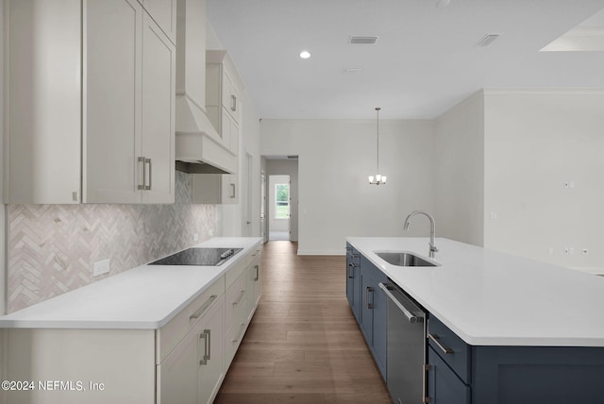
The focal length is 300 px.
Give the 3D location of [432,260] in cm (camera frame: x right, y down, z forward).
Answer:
(99, 44, 223)

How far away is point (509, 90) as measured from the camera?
534 centimetres

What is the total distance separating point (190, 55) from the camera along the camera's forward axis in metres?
2.01

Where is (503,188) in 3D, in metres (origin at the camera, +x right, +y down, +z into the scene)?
(3.69, -0.25, 5.42)

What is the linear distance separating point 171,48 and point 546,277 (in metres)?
2.61

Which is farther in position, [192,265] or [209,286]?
[192,265]

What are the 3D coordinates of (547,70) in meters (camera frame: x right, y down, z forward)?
(3.86, -2.07, 4.64)

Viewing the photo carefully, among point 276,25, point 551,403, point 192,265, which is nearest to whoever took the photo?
point 551,403

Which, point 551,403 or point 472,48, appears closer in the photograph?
point 551,403

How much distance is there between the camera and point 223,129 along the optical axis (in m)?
2.60

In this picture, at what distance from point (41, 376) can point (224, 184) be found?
81.6 inches

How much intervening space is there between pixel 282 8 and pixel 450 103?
4.61 meters

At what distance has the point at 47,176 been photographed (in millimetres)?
1110

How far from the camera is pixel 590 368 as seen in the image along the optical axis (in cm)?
100

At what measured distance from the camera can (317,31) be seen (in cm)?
354

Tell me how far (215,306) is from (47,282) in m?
0.80

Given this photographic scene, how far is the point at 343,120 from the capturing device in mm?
7461

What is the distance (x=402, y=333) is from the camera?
164 centimetres

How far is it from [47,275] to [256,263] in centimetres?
203

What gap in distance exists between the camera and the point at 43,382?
1.09 metres

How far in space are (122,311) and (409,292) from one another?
1.30 meters

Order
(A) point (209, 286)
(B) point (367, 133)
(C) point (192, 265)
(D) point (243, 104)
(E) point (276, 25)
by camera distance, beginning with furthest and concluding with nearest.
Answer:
1. (B) point (367, 133)
2. (D) point (243, 104)
3. (E) point (276, 25)
4. (C) point (192, 265)
5. (A) point (209, 286)

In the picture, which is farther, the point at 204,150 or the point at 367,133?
the point at 367,133
